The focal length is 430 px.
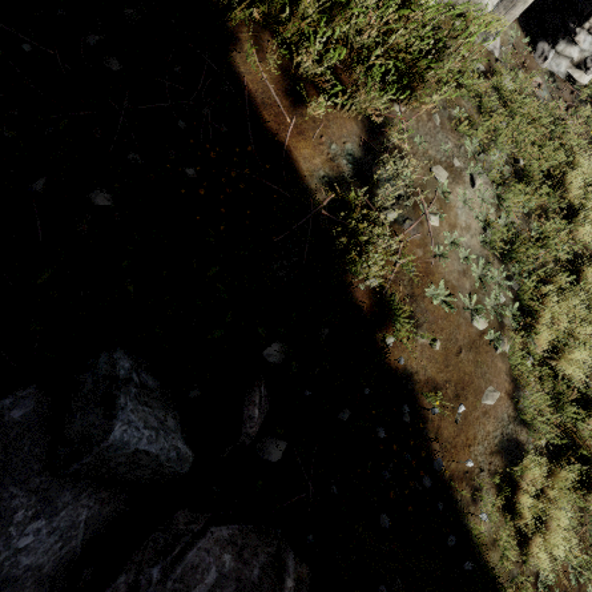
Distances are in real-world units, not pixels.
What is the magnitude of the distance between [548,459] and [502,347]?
84 cm

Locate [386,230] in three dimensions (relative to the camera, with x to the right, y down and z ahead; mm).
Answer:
(597, -448, 2807)

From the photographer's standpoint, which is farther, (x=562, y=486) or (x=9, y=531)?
(x=562, y=486)

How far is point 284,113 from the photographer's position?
8.71 ft

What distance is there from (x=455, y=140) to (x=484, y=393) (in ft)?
6.35

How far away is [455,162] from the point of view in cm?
332

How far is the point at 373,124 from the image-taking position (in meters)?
3.00

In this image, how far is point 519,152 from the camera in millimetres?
3789

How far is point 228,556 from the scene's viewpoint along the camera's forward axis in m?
1.90

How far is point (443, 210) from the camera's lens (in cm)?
316

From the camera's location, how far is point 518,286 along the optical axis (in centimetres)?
342

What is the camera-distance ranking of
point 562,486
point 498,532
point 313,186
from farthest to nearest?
point 562,486 → point 498,532 → point 313,186

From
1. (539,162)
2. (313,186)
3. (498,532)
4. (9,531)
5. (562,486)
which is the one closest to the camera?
(9,531)

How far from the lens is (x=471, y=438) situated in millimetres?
2894

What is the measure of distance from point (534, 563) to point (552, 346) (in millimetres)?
1479

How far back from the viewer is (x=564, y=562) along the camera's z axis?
9.81 ft

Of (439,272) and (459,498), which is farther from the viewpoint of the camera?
(439,272)

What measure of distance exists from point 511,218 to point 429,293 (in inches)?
50.9

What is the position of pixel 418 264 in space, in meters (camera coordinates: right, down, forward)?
(0.77, -0.22, 2.71)

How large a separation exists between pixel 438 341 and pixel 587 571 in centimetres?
184

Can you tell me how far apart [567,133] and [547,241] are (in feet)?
4.56

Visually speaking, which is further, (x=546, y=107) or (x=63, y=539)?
(x=546, y=107)

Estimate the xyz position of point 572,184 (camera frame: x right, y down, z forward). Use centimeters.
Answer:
(250, -104, 388)
